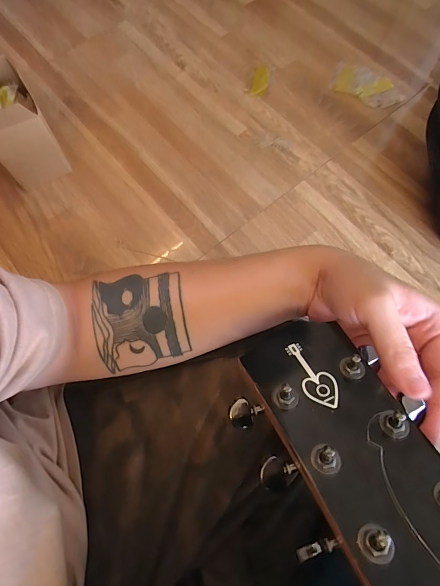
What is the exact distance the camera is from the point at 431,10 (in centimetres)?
77.2

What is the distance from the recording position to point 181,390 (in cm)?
31.5

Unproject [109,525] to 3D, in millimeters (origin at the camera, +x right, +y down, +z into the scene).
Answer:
(-97, 204, 295)

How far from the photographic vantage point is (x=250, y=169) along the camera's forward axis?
65.3 centimetres

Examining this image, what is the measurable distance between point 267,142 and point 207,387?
1.796ft

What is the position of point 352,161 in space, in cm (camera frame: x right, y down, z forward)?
(26.0, -25.8, 65.8)

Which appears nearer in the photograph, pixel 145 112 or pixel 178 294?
pixel 178 294

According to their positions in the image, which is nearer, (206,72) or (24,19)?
(206,72)

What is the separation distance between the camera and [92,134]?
680 millimetres

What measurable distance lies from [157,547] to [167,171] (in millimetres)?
590

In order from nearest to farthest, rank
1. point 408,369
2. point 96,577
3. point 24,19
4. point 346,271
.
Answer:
point 408,369 → point 346,271 → point 96,577 → point 24,19

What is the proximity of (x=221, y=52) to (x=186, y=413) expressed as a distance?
0.786m

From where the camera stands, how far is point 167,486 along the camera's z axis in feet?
0.984

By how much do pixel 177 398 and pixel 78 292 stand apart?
13.2 centimetres

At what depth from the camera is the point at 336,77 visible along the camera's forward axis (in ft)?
2.323

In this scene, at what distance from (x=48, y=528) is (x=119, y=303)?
0.551 feet

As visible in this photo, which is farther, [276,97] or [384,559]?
[276,97]

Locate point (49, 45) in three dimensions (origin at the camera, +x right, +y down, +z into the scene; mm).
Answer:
(-396, -574, 781)

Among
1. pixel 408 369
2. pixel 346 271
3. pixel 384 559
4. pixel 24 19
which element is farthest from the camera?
pixel 24 19

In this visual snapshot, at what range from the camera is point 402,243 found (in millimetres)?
600

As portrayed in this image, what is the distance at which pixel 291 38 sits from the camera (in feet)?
2.415

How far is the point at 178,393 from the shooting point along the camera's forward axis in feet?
1.033

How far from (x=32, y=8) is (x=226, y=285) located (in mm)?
1032
